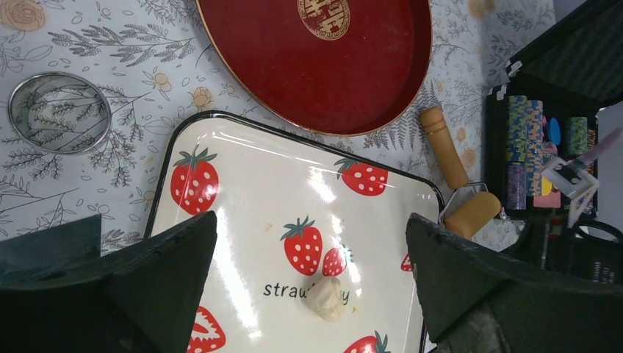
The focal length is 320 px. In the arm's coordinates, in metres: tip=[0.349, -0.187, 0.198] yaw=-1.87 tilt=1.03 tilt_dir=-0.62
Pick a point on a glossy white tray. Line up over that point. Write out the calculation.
Glossy white tray: pixel (282, 187)
Going straight down, the gripper lands at: (224, 210)
Error right in the image: about 0.061 m
Error up in the image: about 0.024 m
Image right, in the arm's axes = (cos(yaw), sin(yaw)) = (cos(-1.87), sin(-1.87)) = (-0.295, -0.956)
Image up, in the arm's axes = (-sin(yaw), cos(yaw)) = (0.956, -0.295)
Move = error right * image right + error up * image up = 0.061 * (-0.295, -0.956) + 0.024 * (0.956, -0.295) = (0.005, -0.065) m
New position = tip + move = (0.349, -0.187) + (0.005, -0.065) = (0.354, -0.252) m
Length of the move = sqrt(0.005^2 + (-0.065)^2) = 0.065 m
Lined up already (within 0.02 m)? 0.065 >= 0.02, so no
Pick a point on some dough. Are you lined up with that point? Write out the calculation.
Dough: pixel (323, 301)
Going straight down, the gripper lands at: (224, 210)
Error right in the image: about 0.099 m
Error up in the image: about -0.093 m
Image right, in the arm's axes = (cos(yaw), sin(yaw)) = (cos(-1.87), sin(-1.87)) = (-0.295, -0.956)
Image up, in the arm's axes = (-sin(yaw), cos(yaw)) = (0.956, -0.295)
Move = error right * image right + error up * image up = 0.099 * (-0.295, -0.956) + (-0.093) * (0.956, -0.295) = (-0.118, -0.067) m
New position = tip + move = (0.349, -0.187) + (-0.118, -0.067) = (0.231, -0.254) m
Length of the move = sqrt((-0.118)^2 + (-0.067)^2) = 0.136 m
Lined up (within 0.02 m)? 0.136 >= 0.02, so no
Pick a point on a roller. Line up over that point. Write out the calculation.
Roller: pixel (431, 117)
Going straight down, the gripper lands at: (224, 210)
Error right in the image: about 0.262 m
Error up in the image: about 0.122 m
Image right, in the arm's axes = (cos(yaw), sin(yaw)) = (cos(-1.87), sin(-1.87)) = (-0.295, -0.956)
Image up, in the arm's axes = (-sin(yaw), cos(yaw)) = (0.956, -0.295)
Move = error right * image right + error up * image up = 0.262 * (-0.295, -0.956) + 0.122 * (0.956, -0.295) = (0.039, -0.286) m
New position = tip + move = (0.349, -0.187) + (0.039, -0.286) = (0.388, -0.473) m
Length of the move = sqrt(0.039^2 + (-0.286)^2) = 0.289 m
Lined up already (within 0.02 m)? 0.289 >= 0.02, so no
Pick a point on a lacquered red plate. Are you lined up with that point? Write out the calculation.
Lacquered red plate: pixel (328, 58)
Going straight down, the gripper lands at: (224, 210)
Error right in the image: about 0.113 m
Error up in the image: about 0.175 m
Image right, in the arm's axes = (cos(yaw), sin(yaw)) = (cos(-1.87), sin(-1.87)) = (-0.295, -0.956)
Image up, in the arm's axes = (-sin(yaw), cos(yaw)) = (0.956, -0.295)
Move = error right * image right + error up * image up = 0.113 * (-0.295, -0.956) + 0.175 * (0.956, -0.295) = (0.134, -0.160) m
New position = tip + move = (0.349, -0.187) + (0.134, -0.160) = (0.483, -0.347) m
Length of the move = sqrt(0.134^2 + (-0.160)^2) = 0.209 m
Lined up (within 0.02 m)? 0.209 >= 0.02, so no
